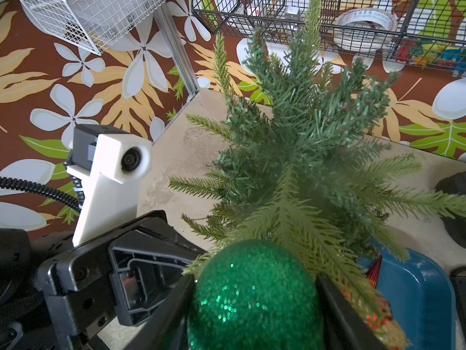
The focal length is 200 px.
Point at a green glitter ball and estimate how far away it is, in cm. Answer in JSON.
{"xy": [255, 305], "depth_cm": 6.8}
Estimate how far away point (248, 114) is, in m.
0.148
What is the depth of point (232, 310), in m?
0.068
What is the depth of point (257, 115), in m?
0.155
